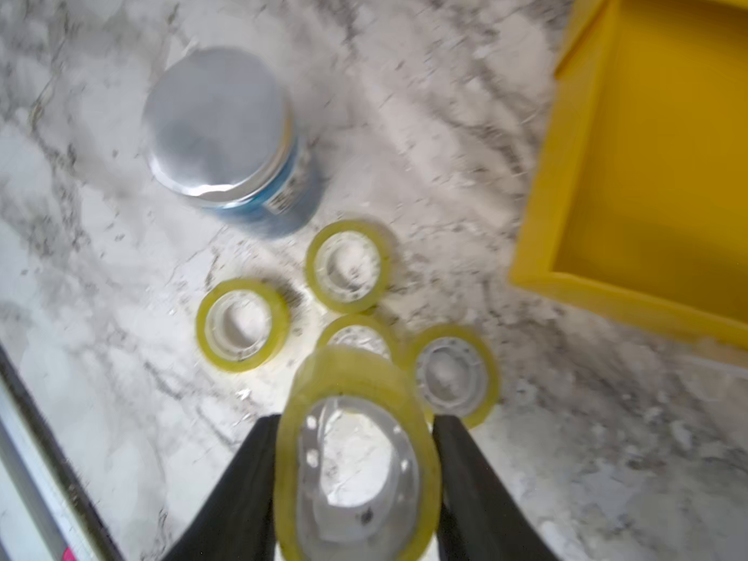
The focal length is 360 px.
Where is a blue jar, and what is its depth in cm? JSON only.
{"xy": [228, 153], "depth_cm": 14.2}
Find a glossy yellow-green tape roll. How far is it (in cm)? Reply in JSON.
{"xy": [243, 313], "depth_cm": 21.5}
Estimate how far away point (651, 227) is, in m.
0.199
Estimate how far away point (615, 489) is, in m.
0.181
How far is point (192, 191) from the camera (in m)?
0.140
